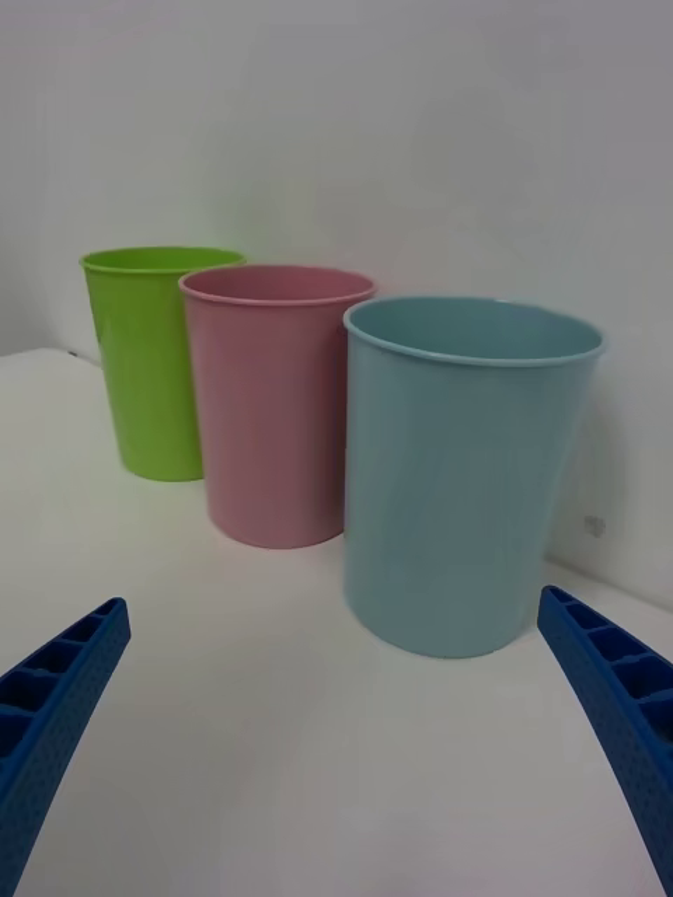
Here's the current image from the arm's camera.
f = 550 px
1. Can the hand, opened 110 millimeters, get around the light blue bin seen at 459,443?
no
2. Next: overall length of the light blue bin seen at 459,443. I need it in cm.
26.2 centimeters
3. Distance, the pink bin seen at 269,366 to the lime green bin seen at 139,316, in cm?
17.2 centimeters
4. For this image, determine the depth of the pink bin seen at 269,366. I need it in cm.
41.5 centimeters
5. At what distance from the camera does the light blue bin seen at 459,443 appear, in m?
0.313 meters
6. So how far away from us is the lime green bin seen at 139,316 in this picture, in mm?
508 millimeters
